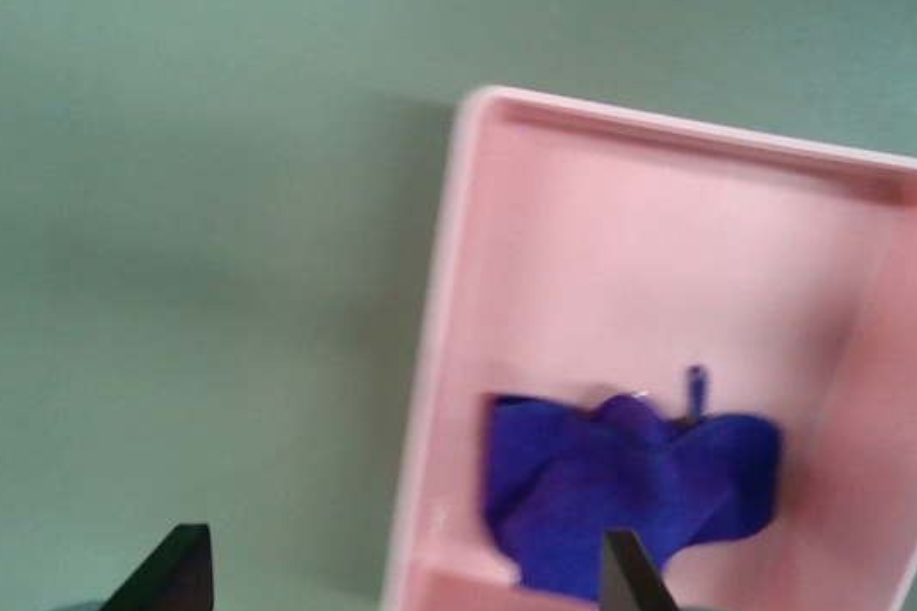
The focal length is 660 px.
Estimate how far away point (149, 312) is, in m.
0.412
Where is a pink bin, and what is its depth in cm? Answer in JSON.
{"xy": [657, 231], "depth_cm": 36.7}
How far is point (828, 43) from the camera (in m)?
0.334
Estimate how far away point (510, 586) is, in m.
0.440
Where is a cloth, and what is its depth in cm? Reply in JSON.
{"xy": [625, 481], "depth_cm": 35.2}
